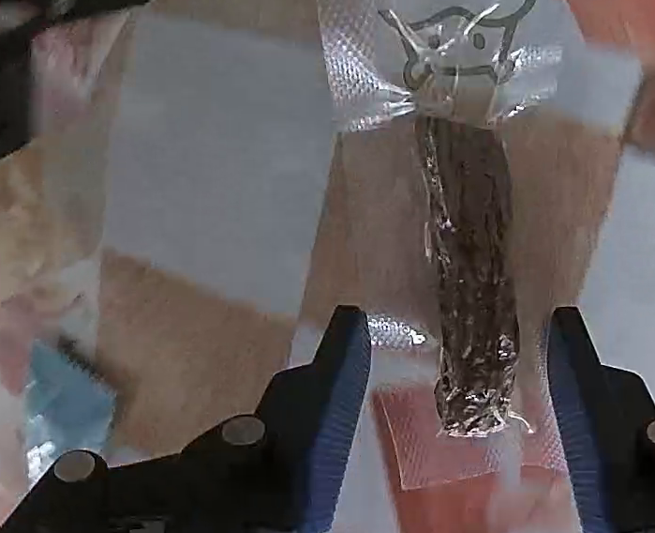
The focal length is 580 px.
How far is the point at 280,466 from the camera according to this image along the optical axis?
0.073 meters

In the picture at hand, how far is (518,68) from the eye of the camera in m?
0.120

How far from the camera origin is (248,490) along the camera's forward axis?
0.069 meters

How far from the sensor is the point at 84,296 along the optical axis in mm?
176

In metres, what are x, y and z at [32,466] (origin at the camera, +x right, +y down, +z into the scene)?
(-0.124, 0.084, 0.207)

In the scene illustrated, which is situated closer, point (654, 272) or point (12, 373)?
point (654, 272)

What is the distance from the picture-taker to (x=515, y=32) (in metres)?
0.118

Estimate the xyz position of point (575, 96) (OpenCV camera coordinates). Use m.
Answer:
(0.056, -0.038, 0.118)

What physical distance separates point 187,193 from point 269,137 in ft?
0.095

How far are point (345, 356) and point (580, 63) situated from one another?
83 mm

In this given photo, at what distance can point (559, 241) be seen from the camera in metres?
0.128

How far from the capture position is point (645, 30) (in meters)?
0.109

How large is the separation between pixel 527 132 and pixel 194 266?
9.5 centimetres

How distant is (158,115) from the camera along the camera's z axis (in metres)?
0.151

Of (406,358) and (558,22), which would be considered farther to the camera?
(406,358)

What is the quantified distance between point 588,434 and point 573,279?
6.3cm

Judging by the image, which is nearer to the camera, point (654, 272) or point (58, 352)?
point (654, 272)

